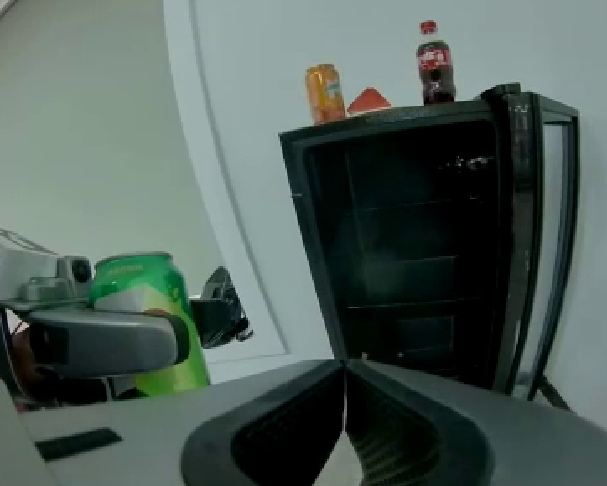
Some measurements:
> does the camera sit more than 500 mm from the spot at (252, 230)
yes
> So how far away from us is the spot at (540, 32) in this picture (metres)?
around 0.384 m
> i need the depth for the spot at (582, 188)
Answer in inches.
around 15.6 in
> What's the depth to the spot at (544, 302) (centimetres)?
around 54.6 cm
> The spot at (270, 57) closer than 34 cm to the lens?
no
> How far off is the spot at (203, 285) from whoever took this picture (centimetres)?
around 108.2 cm
